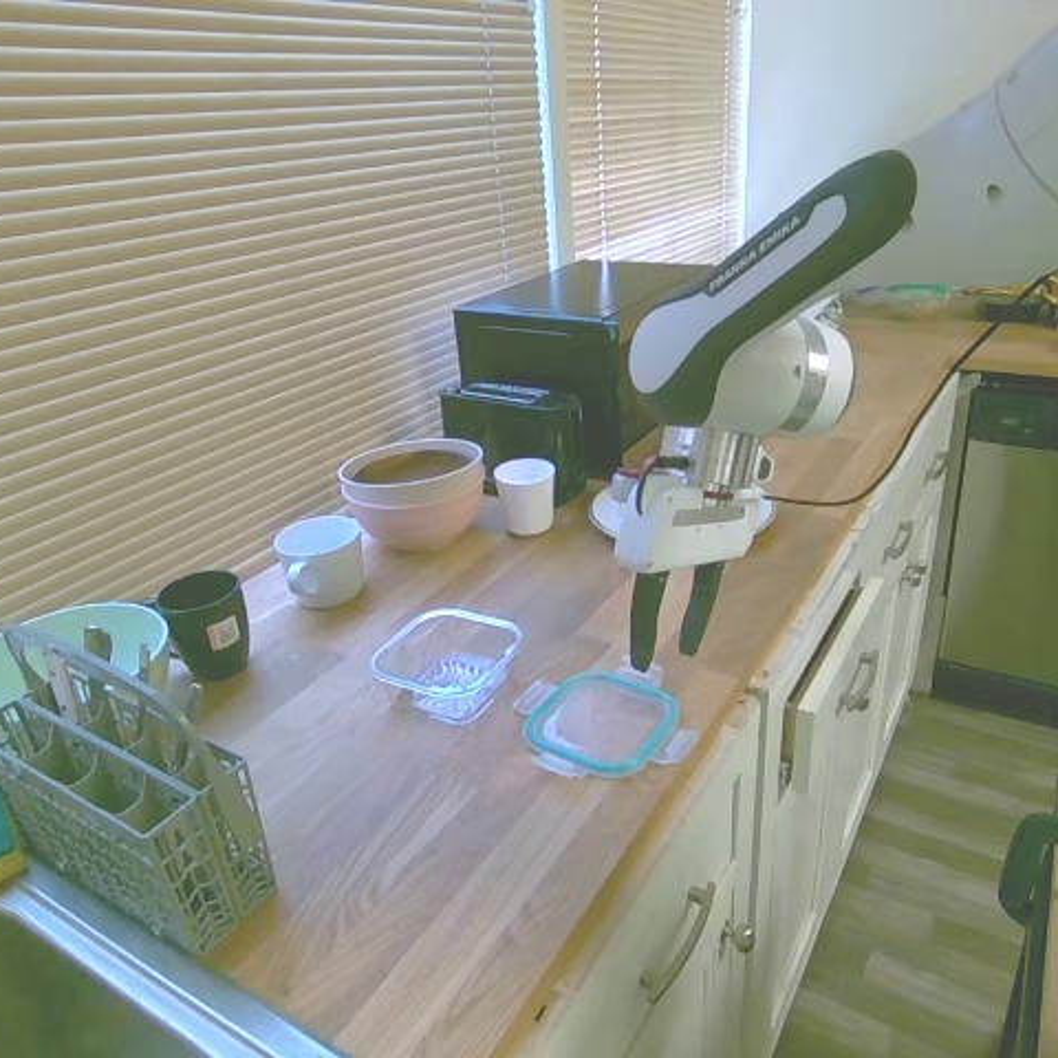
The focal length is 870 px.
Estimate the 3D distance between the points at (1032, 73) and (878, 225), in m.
0.098
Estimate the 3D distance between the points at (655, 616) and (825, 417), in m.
0.225
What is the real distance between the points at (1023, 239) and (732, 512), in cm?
39.3
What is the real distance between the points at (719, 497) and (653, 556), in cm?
9.2
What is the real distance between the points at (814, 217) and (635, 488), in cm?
27.1
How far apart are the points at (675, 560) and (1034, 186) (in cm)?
39.8
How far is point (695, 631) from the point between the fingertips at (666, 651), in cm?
4.3
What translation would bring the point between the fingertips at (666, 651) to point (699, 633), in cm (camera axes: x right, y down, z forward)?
3.5, -1.4, 2.3
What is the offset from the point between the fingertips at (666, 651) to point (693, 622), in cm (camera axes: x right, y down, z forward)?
2.9, -2.4, 2.6
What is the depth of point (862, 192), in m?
0.495
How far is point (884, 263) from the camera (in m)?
0.505
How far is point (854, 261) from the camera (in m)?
0.509
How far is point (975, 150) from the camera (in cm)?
46.4
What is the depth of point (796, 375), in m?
0.643
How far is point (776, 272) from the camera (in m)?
0.544
